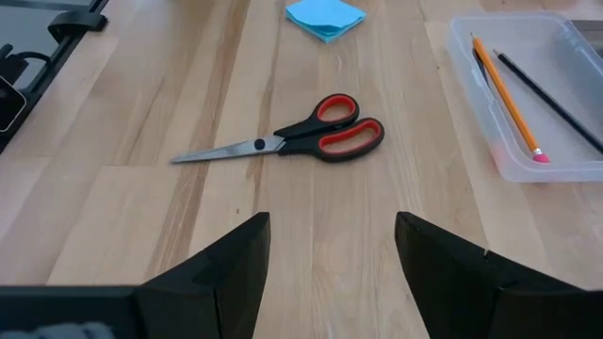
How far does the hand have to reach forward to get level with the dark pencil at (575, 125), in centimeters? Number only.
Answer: 20.6
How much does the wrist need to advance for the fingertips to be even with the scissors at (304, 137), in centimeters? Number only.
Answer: 18.0
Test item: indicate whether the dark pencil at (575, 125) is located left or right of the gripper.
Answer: right
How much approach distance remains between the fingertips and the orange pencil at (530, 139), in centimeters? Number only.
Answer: 18.4
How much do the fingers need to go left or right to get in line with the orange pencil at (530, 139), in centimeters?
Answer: 20.5 to the right
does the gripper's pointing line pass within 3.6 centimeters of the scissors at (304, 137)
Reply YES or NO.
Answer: YES
